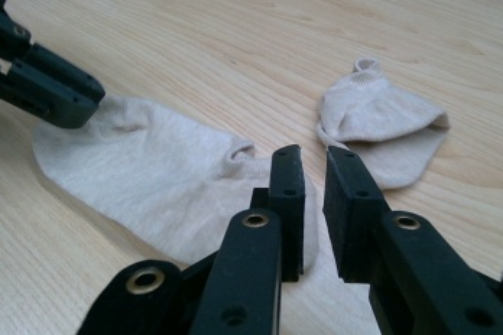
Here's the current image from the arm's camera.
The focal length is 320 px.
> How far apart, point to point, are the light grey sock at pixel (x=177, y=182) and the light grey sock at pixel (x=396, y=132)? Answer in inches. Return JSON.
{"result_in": 5.1}
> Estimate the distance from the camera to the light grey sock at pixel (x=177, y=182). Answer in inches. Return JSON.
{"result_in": 6.7}
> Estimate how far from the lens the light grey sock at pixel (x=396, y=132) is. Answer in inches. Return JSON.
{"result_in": 7.4}
